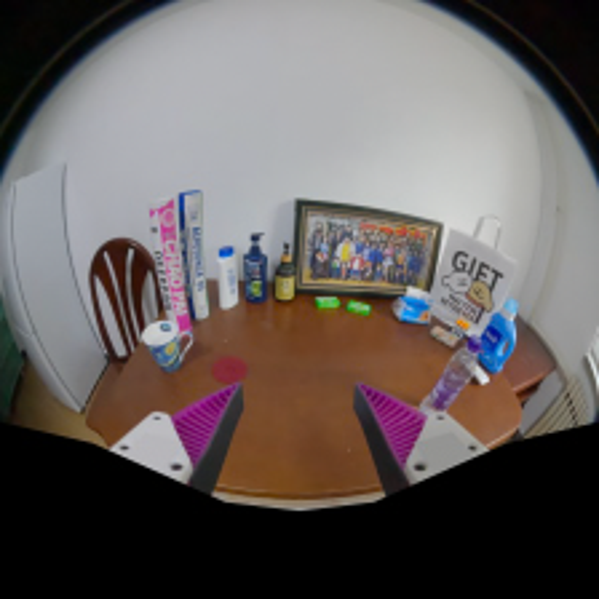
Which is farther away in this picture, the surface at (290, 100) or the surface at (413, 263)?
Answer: the surface at (413, 263)
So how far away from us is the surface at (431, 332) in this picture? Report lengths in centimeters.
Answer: about 70.9 centimeters
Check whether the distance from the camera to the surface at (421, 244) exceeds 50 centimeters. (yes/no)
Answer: yes
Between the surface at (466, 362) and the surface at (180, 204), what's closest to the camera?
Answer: the surface at (466, 362)
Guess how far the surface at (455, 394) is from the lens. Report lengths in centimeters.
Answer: about 36.1 centimeters
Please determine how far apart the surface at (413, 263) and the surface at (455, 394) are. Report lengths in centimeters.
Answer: about 62.6 centimeters
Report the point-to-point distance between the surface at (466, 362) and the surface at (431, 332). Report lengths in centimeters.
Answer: about 40.0 centimeters
